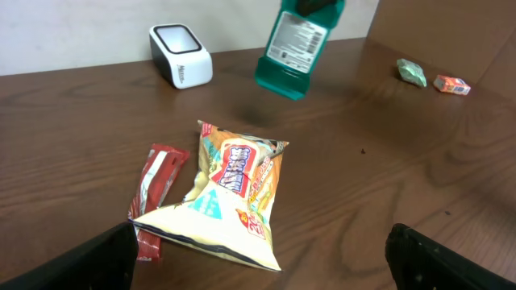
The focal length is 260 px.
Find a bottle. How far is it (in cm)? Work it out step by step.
Location: (307, 19)
Opposite edges: (271, 31), (322, 51)
Span in pixels = √((322 − 271)² + (51 − 31)²) = 55 px
Real span ≈ 6.5 cm
Distance from the camera = focal length × real span ÷ span in pixels = 260 × 6.5 ÷ 55 = 30.7 cm
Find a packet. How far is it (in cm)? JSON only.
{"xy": [218, 222], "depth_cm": 23.1}
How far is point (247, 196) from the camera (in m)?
0.278
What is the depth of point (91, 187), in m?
0.312
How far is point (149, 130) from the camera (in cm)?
40.8
